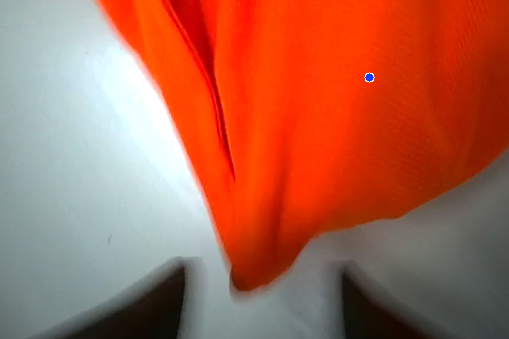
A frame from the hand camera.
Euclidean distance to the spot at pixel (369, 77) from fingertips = 67 mm.
